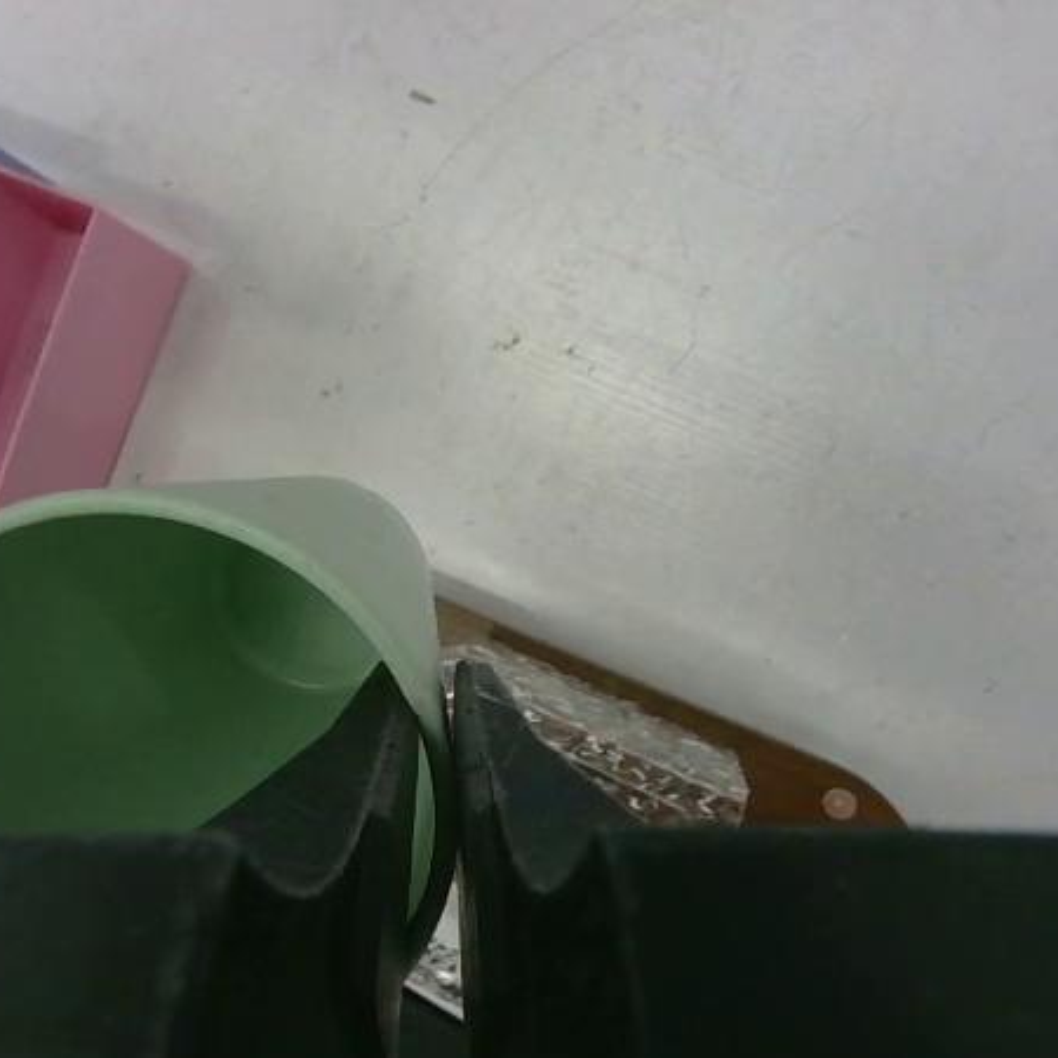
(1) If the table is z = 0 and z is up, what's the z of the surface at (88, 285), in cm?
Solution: 6 centimetres
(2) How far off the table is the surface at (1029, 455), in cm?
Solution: 0 centimetres
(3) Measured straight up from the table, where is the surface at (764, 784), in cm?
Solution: 3 centimetres
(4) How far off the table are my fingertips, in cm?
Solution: 24 centimetres
